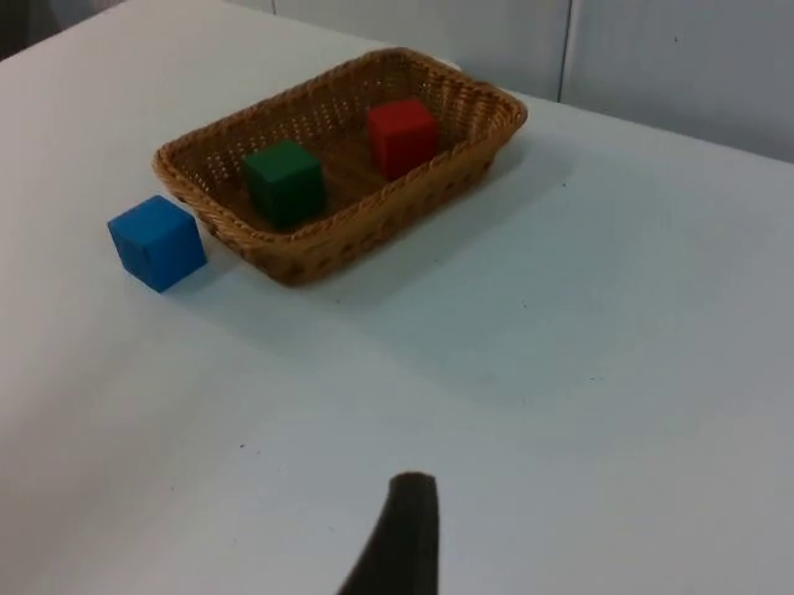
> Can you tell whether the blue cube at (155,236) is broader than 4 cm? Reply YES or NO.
YES
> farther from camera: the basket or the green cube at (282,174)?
the basket
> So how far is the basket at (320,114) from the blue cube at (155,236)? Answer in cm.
22.3 cm
